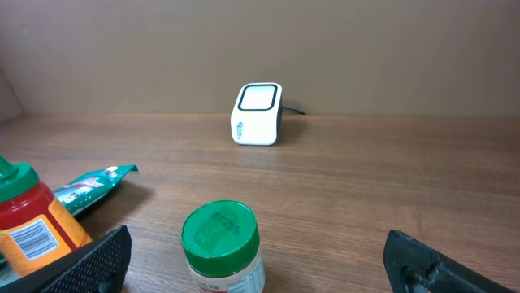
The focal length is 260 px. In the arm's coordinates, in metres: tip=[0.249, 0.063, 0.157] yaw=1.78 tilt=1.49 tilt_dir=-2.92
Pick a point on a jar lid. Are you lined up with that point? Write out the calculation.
Jar lid: pixel (219, 236)
Spot straight below the gripper: below the image
Gap right in the image ≈ -0.040 m
Gap up in the image ≈ 0.084 m
Image right, in the arm's axes = (cos(yaw), sin(yaw)) = (cos(1.78), sin(1.78)) = (-0.208, 0.978)
Image up, in the arm's axes = (-sin(yaw), cos(yaw)) = (-0.978, -0.208)
Move = gap right × image right + gap up × image up = -0.040 × (-0.208, 0.978) + 0.084 × (-0.978, -0.208) = (-0.074, -0.057) m
Goal = tip + move = (0.249, 0.063) + (-0.074, -0.057) = (0.175, 0.006) m
Length of the move = √((-0.074)² + (-0.057)²) = 0.093 m
Lined up (within 0.02 m)? 0.093 ≥ 0.02, so no
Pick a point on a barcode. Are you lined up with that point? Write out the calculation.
Barcode: pixel (35, 240)
Spot straight below the gripper: below the image
Gap right in the image ≈ -0.205 m
Gap up in the image ≈ 0.092 m
Image right, in the arm's axes = (cos(yaw), sin(yaw)) = (cos(1.78), sin(1.78)) = (-0.208, 0.978)
Image up, in the arm's axes = (-sin(yaw), cos(yaw)) = (-0.978, -0.208)
Move = gap right × image right + gap up × image up = -0.205 × (-0.208, 0.978) + 0.092 × (-0.978, -0.208) = (-0.047, -0.220) m
Goal = tip + move = (0.249, 0.063) + (-0.047, -0.220) = (0.202, -0.157) m
Length of the move = √((-0.047)² + (-0.220)²) = 0.225 m
Lined up (within 0.02 m)? 0.225 ≥ 0.02, so no
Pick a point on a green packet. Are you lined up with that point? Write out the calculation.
Green packet: pixel (85, 190)
Spot straight below the gripper: below the image
Gap right in the image ≈ -0.254 m
Gap up in the image ≈ 0.218 m
Image right, in the arm's axes = (cos(yaw), sin(yaw)) = (cos(1.78), sin(1.78)) = (-0.208, 0.978)
Image up, in the arm's axes = (-sin(yaw), cos(yaw)) = (-0.978, -0.208)
Move = gap right × image right + gap up × image up = -0.254 × (-0.208, 0.978) + 0.218 × (-0.978, -0.208) = (-0.160, -0.294) m
Goal = tip + move = (0.249, 0.063) + (-0.160, -0.294) = (0.089, -0.231) m
Length of the move = √((-0.160)² + (-0.294)²) = 0.335 m
Lined up (within 0.02 m)? 0.335 ≥ 0.02, so no
